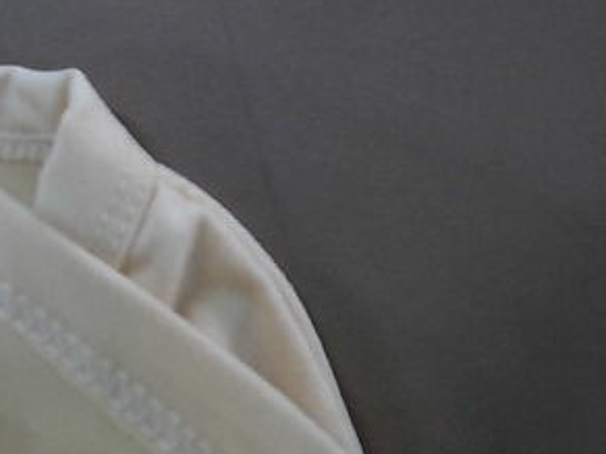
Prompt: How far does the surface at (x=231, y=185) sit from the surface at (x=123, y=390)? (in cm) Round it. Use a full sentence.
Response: The distance separating the surface at (x=123, y=390) and the surface at (x=231, y=185) is roughly 4 centimetres.

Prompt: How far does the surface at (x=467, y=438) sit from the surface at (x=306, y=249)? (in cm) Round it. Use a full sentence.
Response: The distance separating the surface at (x=306, y=249) and the surface at (x=467, y=438) is roughly 4 centimetres.

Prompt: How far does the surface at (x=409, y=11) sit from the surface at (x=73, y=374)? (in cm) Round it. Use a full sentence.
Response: The distance separating the surface at (x=73, y=374) and the surface at (x=409, y=11) is roughly 8 centimetres.

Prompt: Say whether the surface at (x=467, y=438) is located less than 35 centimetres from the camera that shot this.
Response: yep

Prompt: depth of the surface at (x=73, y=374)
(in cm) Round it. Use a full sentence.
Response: The distance from the camera to the surface at (x=73, y=374) is 16 centimetres.

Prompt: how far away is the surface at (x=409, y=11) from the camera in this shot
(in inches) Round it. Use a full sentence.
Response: From the viewpoint of this photo, the surface at (x=409, y=11) is 6 inches away.

